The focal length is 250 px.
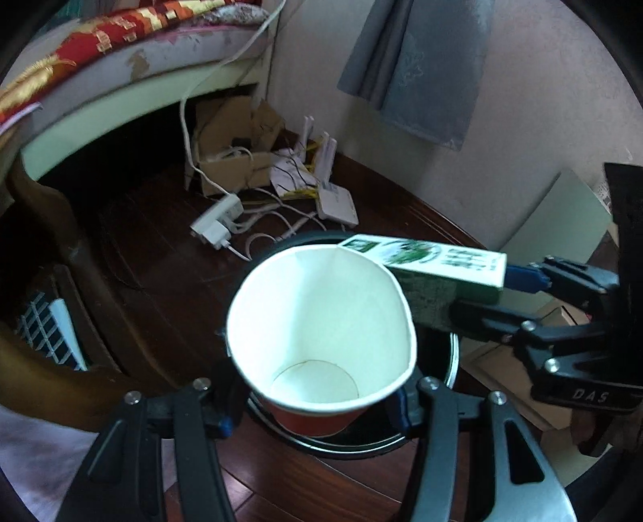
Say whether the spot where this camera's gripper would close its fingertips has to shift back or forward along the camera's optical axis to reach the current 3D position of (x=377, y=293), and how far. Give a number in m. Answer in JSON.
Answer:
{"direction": "back", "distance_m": 0.029}

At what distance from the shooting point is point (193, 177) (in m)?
0.57

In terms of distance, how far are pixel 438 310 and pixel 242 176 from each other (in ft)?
2.02

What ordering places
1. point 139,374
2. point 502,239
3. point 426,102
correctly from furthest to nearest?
point 502,239 → point 426,102 → point 139,374

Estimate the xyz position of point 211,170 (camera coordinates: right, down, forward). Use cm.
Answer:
(-26.4, -26.3, 55.0)

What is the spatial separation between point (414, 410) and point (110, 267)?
25.76 inches

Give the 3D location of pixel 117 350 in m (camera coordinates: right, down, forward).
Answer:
(-0.313, 0.121, 0.282)

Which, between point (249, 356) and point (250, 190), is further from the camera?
point (250, 190)

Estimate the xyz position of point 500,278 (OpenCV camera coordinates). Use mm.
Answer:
(99, 3, 104)

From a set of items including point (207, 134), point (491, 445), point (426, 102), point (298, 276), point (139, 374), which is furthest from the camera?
point (207, 134)

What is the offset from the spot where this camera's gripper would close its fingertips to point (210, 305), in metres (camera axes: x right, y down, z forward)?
(-0.206, 0.029, 0.325)

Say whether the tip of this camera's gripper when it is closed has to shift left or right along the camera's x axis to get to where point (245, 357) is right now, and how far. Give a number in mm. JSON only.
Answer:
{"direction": "left", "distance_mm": 23}

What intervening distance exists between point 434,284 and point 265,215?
0.54m

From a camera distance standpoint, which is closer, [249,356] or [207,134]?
[249,356]

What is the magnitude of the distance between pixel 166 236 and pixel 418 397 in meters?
0.62

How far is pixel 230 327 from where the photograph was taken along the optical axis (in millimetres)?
69

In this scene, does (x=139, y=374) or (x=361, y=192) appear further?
(x=361, y=192)

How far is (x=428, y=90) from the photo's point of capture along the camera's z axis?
319 millimetres

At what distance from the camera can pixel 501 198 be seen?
497mm

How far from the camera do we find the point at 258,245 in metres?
0.55

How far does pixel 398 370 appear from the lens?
0.08 metres

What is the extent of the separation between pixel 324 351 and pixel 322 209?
500 mm

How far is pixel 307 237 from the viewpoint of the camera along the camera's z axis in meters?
0.27

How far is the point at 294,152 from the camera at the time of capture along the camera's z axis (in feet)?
2.49

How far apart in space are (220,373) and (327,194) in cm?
60.1

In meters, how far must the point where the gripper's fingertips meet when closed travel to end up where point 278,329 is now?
0.03

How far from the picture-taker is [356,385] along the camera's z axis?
122 mm
